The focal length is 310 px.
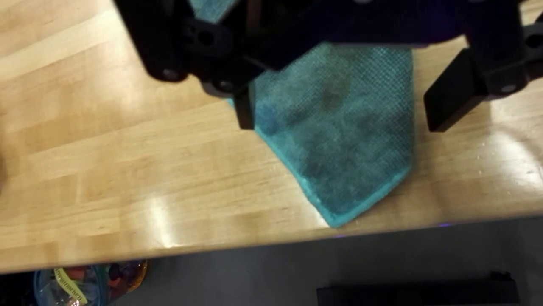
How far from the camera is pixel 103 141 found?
0.247 metres

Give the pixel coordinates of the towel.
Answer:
[352,161]

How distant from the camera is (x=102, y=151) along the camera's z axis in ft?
0.807

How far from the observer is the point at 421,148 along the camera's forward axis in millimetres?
178

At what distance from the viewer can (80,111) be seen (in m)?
0.257
